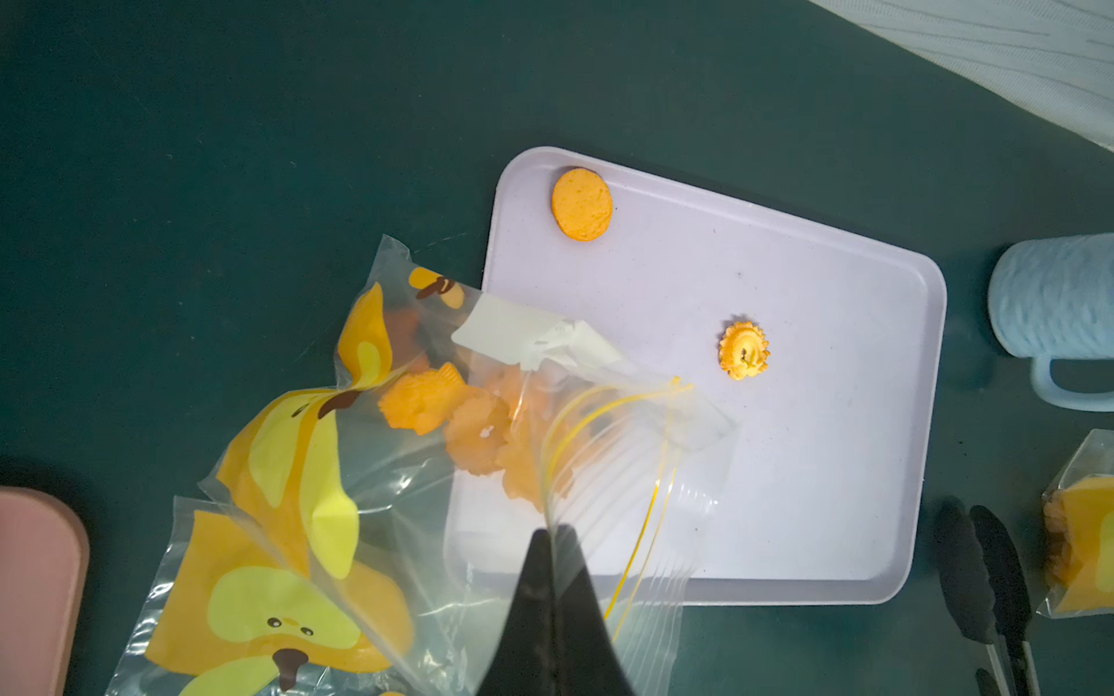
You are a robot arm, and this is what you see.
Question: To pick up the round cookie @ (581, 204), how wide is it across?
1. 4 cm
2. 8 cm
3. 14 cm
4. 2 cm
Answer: 1

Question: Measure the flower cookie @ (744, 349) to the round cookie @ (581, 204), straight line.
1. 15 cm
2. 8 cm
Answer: 1

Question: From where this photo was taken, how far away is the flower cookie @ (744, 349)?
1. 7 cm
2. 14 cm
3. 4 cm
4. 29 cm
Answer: 4

